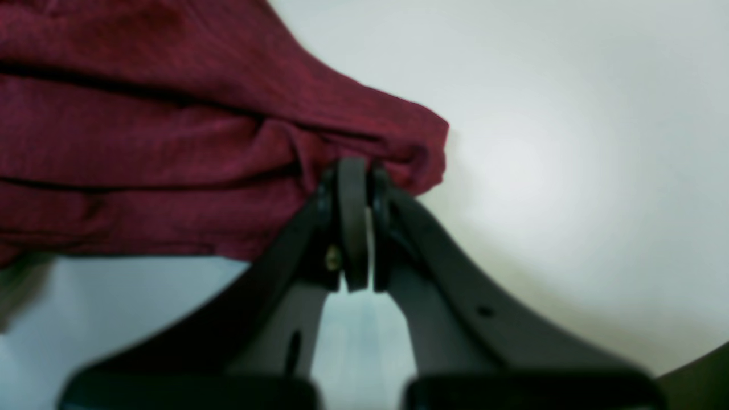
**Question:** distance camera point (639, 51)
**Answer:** 0.139 metres

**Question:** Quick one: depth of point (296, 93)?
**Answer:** 0.123 metres

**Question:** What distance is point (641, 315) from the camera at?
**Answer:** 0.148 metres

